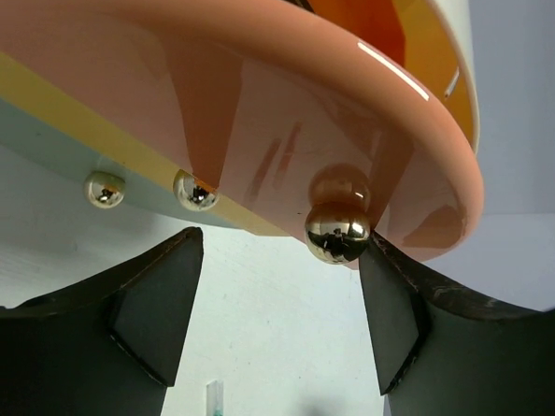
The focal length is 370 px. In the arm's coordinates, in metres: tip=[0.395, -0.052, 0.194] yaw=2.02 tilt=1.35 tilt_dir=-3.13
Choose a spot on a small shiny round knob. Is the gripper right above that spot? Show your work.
Small shiny round knob: pixel (337, 226)
Spot straight below the gripper: (39, 247)
Gap right in the image ≈ -0.014 m, after correcting for the viewing angle (in raw pixels, the point is right of the landing spot)
Gap up in the image ≈ 0.001 m
Image right, in the arm's axes = (cos(yaw), sin(yaw)) = (cos(2.02), sin(2.02)) = (-0.434, 0.901)
Image up, in the arm's axes = (-sin(yaw), cos(yaw)) = (-0.901, -0.434)
Move = gap right · image right + gap up · image up = -0.014 · (-0.434, 0.901) + 0.001 · (-0.901, -0.434) = (0.005, -0.013) m
New position = tip + move = (0.395, -0.052) + (0.005, -0.013) = (0.400, -0.065) m
Length of the move = √(0.005² + (-0.013)²) = 0.014 m
Lined up (within 0.02 m)? 0.014 < 0.02, so yes
